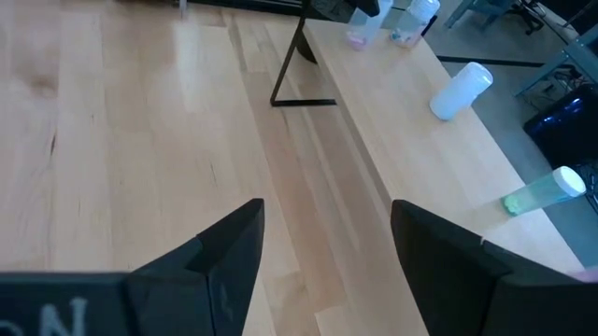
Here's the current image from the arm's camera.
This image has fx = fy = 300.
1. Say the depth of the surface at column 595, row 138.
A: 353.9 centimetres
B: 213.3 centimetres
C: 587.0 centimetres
B
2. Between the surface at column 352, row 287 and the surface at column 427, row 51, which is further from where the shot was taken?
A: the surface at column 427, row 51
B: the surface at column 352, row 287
A
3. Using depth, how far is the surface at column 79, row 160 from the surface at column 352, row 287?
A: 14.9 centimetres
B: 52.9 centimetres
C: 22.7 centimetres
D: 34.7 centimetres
D
